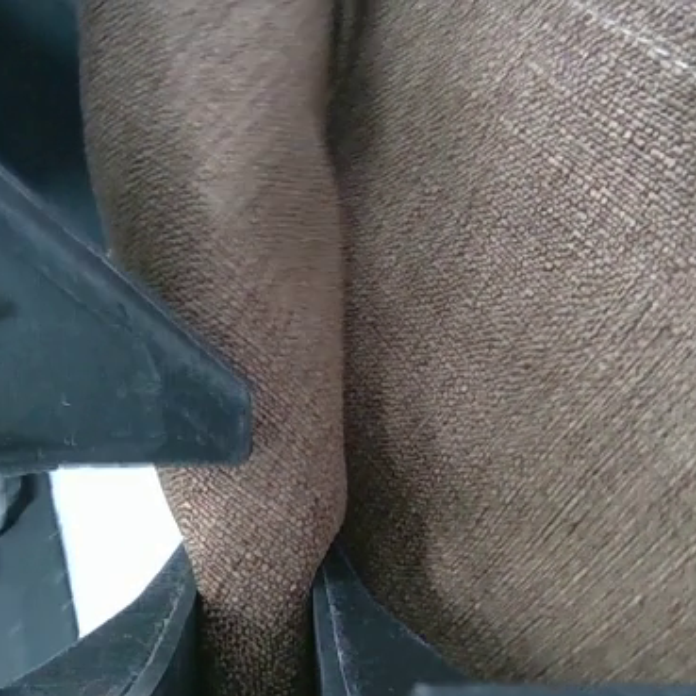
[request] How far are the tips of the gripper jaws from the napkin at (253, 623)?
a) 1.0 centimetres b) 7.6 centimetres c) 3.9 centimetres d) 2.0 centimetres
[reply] c
